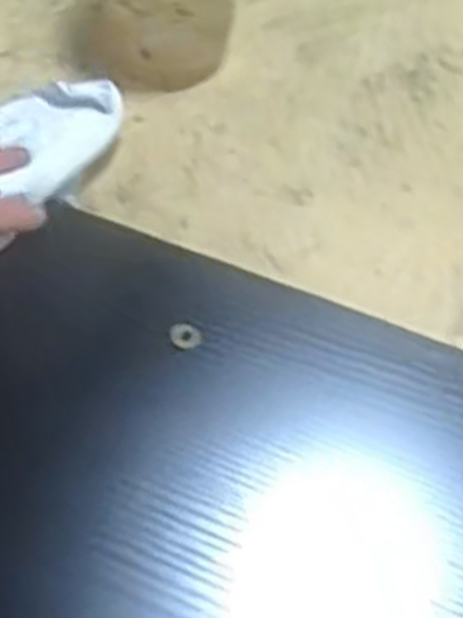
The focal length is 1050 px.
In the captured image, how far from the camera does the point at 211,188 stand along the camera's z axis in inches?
21.45

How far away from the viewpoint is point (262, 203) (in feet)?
1.773

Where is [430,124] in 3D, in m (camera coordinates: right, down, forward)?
(0.109, -0.100, 0.568)

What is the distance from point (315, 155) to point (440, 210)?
71 millimetres

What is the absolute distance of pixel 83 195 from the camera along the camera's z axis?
543mm

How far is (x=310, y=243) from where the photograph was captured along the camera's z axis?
1.738ft

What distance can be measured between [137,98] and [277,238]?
0.392 ft

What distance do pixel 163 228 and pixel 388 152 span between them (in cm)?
13.0

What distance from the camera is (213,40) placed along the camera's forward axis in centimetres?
56.5

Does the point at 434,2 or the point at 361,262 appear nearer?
the point at 361,262

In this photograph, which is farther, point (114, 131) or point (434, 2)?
point (434, 2)

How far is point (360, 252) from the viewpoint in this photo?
0.527m

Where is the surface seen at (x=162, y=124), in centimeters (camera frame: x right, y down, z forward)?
(-3.8, -10.1, 56.6)

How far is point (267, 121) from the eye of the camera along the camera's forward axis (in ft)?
1.842

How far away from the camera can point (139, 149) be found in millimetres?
552

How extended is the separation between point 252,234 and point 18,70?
0.177 m

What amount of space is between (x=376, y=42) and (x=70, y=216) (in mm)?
210

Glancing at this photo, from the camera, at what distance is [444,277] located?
521 mm

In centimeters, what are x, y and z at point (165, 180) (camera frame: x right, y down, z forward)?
(-3.4, -6.7, 54.4)

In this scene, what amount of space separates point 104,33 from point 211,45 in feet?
0.240
